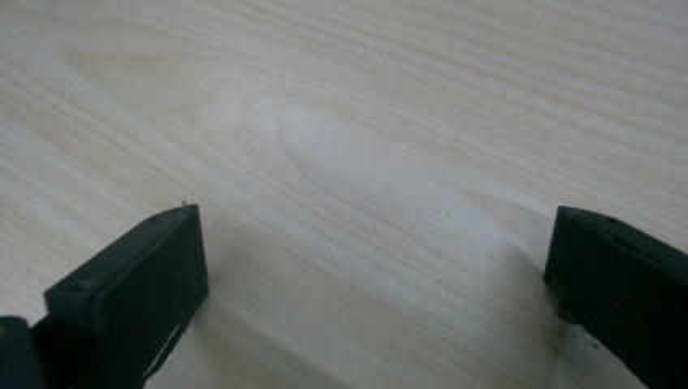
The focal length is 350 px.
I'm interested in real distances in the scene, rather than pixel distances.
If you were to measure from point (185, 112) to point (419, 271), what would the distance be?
9.5cm

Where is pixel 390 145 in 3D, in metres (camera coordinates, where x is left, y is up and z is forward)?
(-0.016, 0.017, 0.117)

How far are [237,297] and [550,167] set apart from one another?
4.07 inches

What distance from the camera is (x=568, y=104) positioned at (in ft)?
0.410

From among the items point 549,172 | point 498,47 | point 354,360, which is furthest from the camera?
point 498,47

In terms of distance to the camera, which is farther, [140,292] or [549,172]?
[549,172]

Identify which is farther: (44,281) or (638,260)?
(44,281)

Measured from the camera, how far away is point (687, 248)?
0.100 m

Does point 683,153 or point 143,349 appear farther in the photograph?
point 683,153

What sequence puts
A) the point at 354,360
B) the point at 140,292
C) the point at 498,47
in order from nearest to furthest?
the point at 140,292
the point at 354,360
the point at 498,47

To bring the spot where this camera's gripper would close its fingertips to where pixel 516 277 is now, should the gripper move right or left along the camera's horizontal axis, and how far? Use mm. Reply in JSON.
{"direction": "right", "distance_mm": 39}

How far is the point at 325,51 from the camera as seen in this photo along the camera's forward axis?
137 mm

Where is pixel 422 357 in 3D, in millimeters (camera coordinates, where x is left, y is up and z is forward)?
(-20, -40, 88)

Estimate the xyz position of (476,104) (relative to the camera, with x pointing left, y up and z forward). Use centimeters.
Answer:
(-4.7, 3.2, 12.5)

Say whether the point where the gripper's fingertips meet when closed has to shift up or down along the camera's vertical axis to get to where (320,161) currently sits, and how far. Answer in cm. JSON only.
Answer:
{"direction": "up", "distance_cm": 1.9}

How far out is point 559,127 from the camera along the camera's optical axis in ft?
0.394

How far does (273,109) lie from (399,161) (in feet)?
0.157

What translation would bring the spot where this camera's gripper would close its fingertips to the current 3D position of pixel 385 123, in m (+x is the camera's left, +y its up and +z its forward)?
(-0.006, 0.033, 0.008)

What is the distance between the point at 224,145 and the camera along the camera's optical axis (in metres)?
0.116

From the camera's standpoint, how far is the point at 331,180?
110 mm

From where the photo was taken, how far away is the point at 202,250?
0.267 feet

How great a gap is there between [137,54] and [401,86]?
0.103 meters

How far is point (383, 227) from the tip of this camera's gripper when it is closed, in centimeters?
1.0

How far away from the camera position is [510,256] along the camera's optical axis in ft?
0.326

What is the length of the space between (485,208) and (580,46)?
8.7cm

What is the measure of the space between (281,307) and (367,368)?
27 millimetres

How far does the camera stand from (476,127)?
0.120 metres
